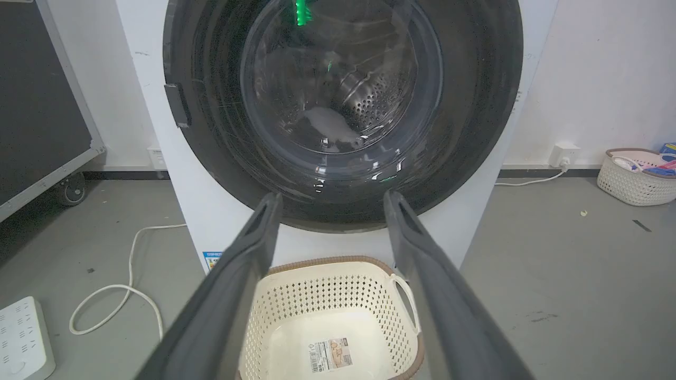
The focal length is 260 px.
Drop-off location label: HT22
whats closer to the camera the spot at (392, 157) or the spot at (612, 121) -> The spot at (392, 157).
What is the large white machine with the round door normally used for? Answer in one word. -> Laundry
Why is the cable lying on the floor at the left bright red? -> The cable on the floor at the left is white, not red.
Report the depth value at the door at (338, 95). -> 0.439 m.
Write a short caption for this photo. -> Gripper facing a front-loading washer
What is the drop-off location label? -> The drop-off location label is HT22.
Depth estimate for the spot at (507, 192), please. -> 1.021 m.
